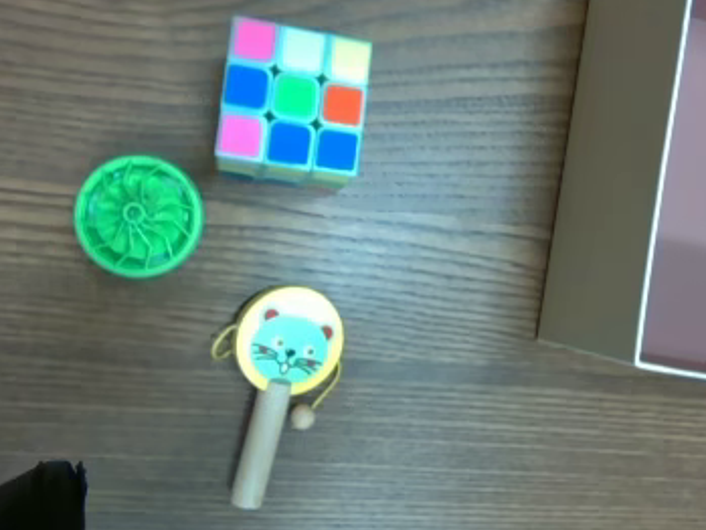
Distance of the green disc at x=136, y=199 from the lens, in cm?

Approx. 27.5 cm

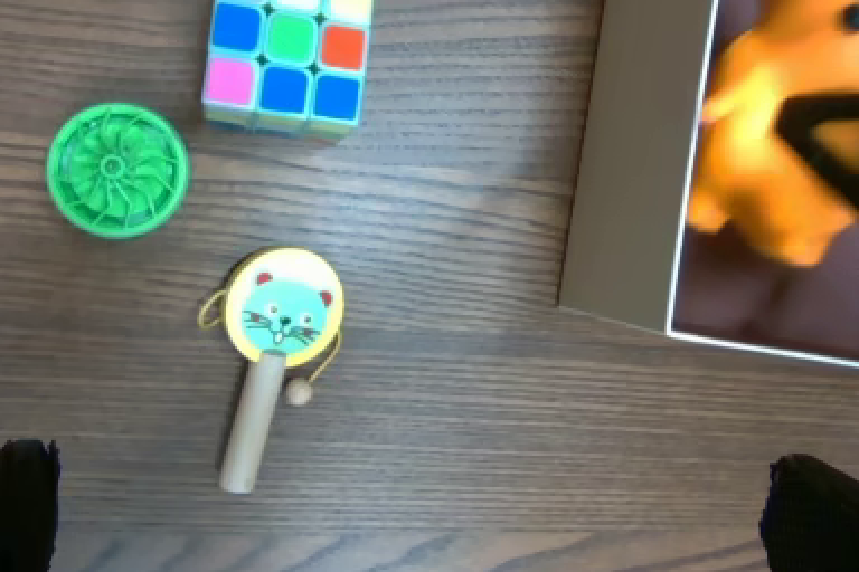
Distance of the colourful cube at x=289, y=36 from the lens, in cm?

Approx. 25.7 cm

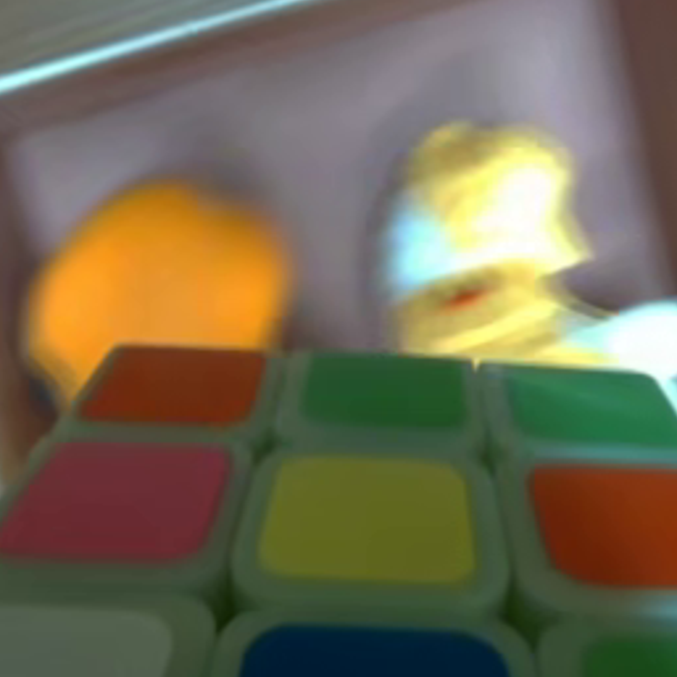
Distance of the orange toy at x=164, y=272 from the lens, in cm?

Approx. 21.4 cm

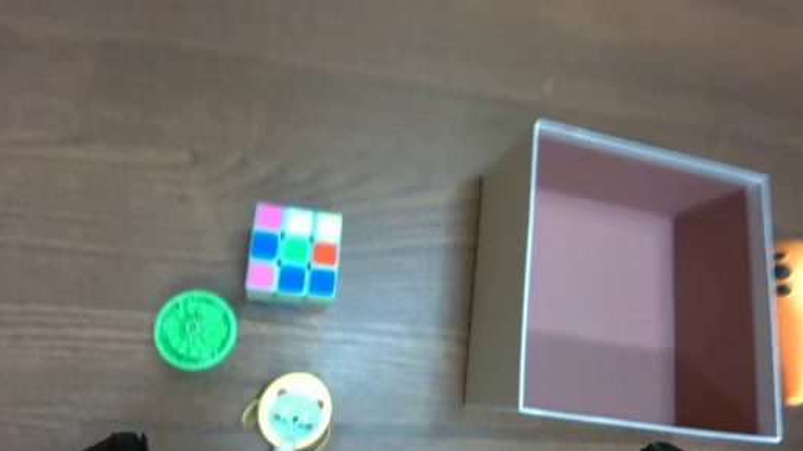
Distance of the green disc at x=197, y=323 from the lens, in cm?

Approx. 32.6 cm

